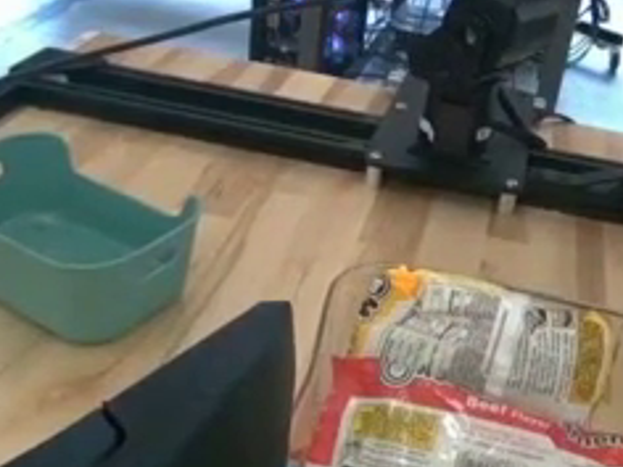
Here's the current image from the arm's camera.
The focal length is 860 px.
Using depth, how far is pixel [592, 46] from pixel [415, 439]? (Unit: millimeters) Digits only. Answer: 3374
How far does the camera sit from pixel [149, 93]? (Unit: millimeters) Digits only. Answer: 762
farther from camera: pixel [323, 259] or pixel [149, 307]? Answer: pixel [323, 259]
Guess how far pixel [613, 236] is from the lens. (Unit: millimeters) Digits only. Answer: 635
